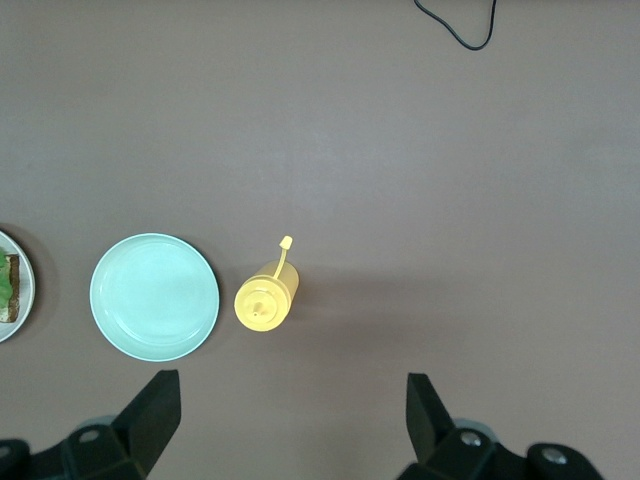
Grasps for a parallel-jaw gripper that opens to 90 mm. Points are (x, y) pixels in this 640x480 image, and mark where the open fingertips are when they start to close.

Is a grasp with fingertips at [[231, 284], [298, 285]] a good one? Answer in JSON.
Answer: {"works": true}

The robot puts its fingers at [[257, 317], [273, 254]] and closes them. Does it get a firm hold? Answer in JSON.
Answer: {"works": false, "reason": "finger_hits_object"}

